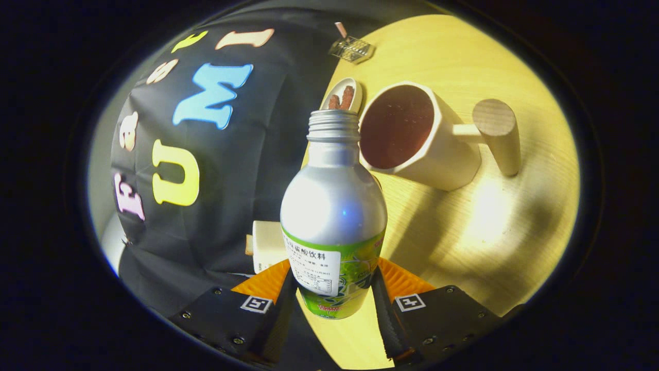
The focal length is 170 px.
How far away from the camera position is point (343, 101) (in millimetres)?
361

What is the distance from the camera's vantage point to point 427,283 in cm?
8.6

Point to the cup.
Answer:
(412, 136)

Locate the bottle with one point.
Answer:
(333, 217)

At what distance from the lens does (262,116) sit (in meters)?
0.540

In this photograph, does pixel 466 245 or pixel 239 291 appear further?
pixel 466 245

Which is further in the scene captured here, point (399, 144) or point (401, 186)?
point (401, 186)

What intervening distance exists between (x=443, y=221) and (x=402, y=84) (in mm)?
165

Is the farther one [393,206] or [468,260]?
[393,206]

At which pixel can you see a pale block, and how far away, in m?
(267,246), 0.378 m

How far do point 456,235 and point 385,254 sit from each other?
11.5 cm

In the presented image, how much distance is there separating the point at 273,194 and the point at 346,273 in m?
0.642

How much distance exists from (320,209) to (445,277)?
188 millimetres

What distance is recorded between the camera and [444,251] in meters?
0.154

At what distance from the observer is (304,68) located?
1.661 ft

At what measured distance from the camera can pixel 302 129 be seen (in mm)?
617

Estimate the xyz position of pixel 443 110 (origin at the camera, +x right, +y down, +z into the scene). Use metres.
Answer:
(0.066, -0.058, 0.076)

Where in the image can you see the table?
(488, 232)

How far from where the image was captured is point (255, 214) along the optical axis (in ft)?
2.202

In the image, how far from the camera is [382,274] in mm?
107

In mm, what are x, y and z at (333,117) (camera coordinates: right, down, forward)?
(0, -42, 76)
